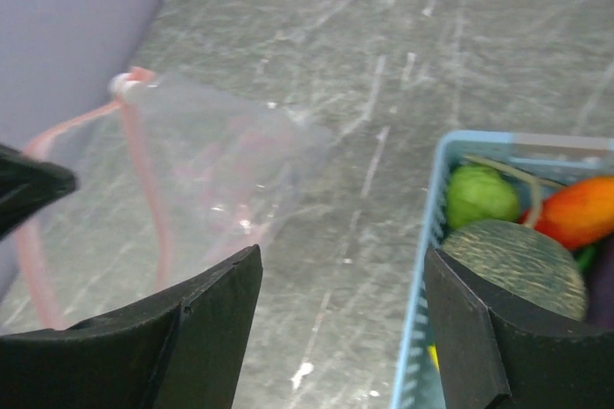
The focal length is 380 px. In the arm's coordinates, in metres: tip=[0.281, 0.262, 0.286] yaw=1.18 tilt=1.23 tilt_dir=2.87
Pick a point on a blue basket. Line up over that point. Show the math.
Blue basket: at (565, 159)
Where the gripper would land: (432, 310)
Error right in the image: about 0.136 m
Error up in the image: about 0.126 m
Image right, in the arm's axes = (cos(yaw), sin(yaw)) = (cos(1.18), sin(1.18)) = (0.381, 0.925)
Image up, in the arm's axes = (-sin(yaw), cos(yaw)) = (-0.925, 0.381)
Move = error right * image right + error up * image up = 0.136 * (0.381, 0.925) + 0.126 * (-0.925, 0.381) = (-0.065, 0.174) m
New position = tip + move = (0.281, 0.262) + (-0.065, 0.174) = (0.216, 0.436) m
Length of the move = sqrt((-0.065)^2 + 0.174^2) = 0.186 m
Lined up to begin with (within 0.02 m)? 0.186 >= 0.02, so no
